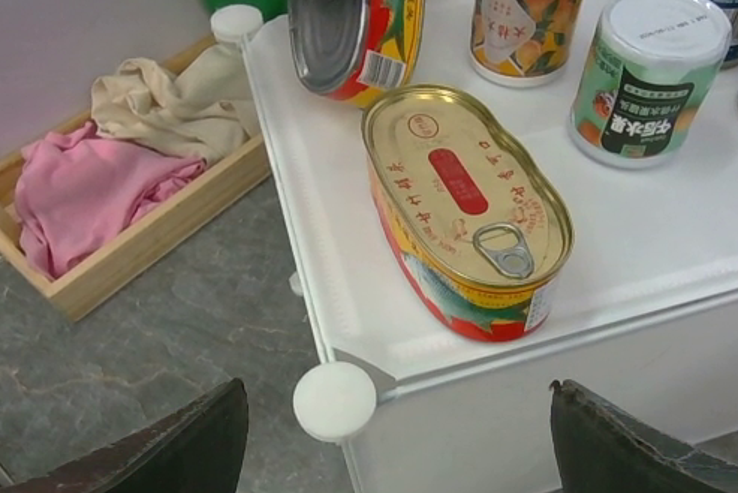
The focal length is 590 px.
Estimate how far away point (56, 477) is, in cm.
8.7
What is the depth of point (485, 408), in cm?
30.8
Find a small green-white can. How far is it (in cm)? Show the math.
Pixel: (662, 39)
Edges: (588, 57), (706, 97)
Apparent size = √((706 - 588)² + (97 - 57)²) = 125 px
True size ≈ 6.4 cm
Depth = focal length · true size / apparent size = 590 · 6.4 / 125 = 30.2 cm
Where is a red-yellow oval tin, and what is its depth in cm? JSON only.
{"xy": [355, 21], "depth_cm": 30.6}
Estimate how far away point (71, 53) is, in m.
0.71
